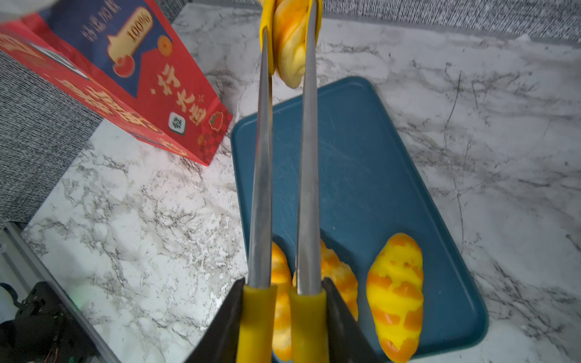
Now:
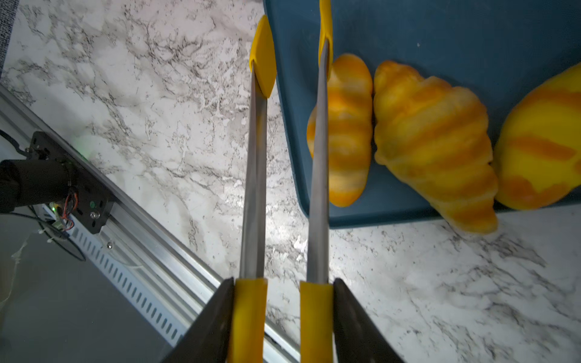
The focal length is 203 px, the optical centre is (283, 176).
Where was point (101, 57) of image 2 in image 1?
[116, 220]
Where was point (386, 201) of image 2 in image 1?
hidden
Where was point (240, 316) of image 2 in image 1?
moved
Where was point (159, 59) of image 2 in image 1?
[162, 224]
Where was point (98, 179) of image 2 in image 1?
[84, 331]
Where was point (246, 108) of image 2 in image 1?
[224, 266]
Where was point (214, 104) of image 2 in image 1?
[199, 261]
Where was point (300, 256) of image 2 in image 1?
out of view
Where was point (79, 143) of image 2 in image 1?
[76, 293]
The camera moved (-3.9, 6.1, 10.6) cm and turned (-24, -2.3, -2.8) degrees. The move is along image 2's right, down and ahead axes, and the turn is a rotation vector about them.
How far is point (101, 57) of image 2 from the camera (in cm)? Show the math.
In image 1: (116, 220)
Lens distortion: small, but non-square pixels can throw off triangulation
Depth by eye ≈ 31.2 cm
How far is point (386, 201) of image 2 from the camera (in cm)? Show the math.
In image 1: hidden, so can't triangulate
Depth by eye ≈ 20.8 cm
